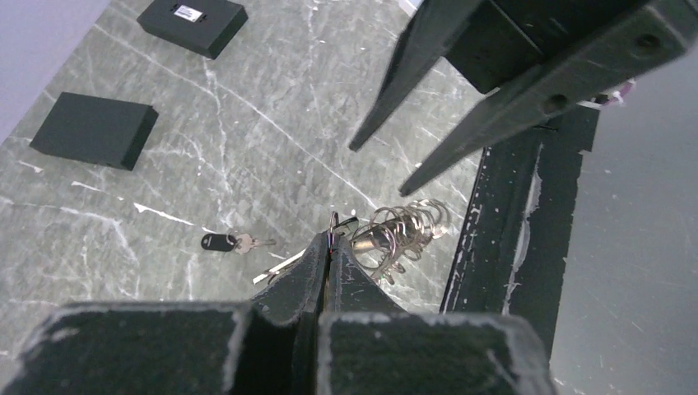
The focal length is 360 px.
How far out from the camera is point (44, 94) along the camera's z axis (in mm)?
586

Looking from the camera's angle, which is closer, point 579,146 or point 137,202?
point 579,146

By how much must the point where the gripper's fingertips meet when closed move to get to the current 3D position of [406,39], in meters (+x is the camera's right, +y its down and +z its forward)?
(0.039, -0.108, 0.050)

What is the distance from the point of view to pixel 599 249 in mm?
405

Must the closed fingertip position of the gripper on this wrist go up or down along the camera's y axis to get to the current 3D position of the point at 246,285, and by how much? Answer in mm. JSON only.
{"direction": "down", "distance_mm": 89}

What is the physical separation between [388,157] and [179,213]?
293mm

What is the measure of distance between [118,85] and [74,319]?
2.216ft

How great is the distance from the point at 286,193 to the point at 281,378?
42.8 cm

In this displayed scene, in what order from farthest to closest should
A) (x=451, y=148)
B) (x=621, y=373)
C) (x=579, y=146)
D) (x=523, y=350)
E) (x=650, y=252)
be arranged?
1. (x=579, y=146)
2. (x=650, y=252)
3. (x=621, y=373)
4. (x=451, y=148)
5. (x=523, y=350)

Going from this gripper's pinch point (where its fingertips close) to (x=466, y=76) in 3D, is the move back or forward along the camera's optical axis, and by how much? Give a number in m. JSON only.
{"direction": "forward", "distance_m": 0.051}

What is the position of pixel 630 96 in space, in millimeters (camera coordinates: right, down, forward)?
(377, -137, 468)

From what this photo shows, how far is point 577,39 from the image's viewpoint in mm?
142

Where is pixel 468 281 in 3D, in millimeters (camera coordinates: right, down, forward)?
(139, 95, 410)

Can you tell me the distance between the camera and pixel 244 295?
1.419ft

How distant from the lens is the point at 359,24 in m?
0.567

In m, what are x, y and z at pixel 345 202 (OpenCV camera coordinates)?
(-0.004, 0.004, 0.461)

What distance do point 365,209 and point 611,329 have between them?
30.0cm

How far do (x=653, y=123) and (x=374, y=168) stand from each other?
0.364 meters

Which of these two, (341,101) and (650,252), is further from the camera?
(341,101)

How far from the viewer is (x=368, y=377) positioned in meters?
0.030

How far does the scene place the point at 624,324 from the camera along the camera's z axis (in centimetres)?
37.6

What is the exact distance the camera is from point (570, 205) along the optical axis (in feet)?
1.394

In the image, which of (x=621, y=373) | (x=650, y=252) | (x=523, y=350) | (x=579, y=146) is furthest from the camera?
(x=579, y=146)

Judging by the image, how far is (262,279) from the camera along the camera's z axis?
0.436 metres

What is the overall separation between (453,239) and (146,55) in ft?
1.878

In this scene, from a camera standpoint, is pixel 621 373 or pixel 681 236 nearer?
pixel 621 373

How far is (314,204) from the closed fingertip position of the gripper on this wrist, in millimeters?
318
